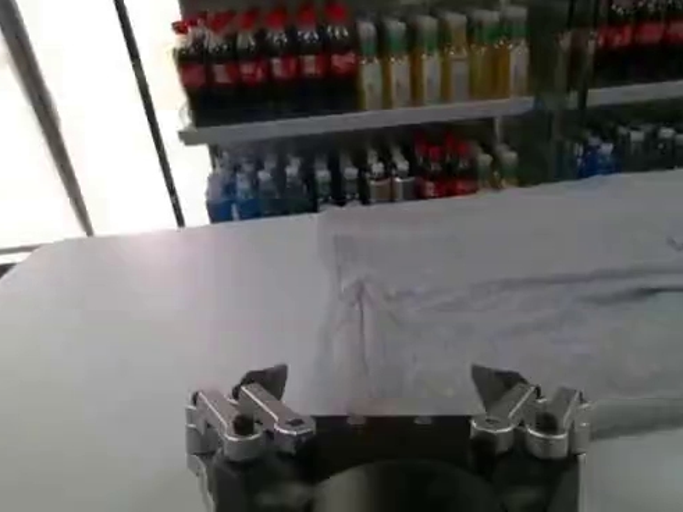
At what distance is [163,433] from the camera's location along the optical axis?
0.776ft

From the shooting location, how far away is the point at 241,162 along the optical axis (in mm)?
1356

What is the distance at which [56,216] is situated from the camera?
1972 millimetres

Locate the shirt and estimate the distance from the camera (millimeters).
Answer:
(562, 301), 302 millimeters

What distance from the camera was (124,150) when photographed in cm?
182.5

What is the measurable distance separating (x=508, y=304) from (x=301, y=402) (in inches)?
6.04

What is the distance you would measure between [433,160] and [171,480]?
1.107 meters

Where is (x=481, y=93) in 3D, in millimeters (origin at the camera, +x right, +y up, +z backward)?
(356, 410, -1153)

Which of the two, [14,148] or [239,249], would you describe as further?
[14,148]

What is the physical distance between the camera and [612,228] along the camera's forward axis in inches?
14.89

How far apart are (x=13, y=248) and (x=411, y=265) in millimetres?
2265

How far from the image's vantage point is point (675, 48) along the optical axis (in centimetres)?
112.1

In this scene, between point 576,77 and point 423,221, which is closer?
point 423,221

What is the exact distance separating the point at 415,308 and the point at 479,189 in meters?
1.012

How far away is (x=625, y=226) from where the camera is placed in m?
0.381

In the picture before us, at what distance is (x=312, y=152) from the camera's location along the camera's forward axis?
54.28 inches

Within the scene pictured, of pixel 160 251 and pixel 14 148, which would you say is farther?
pixel 14 148

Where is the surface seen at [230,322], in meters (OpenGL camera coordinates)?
(-0.076, -0.045, -0.316)
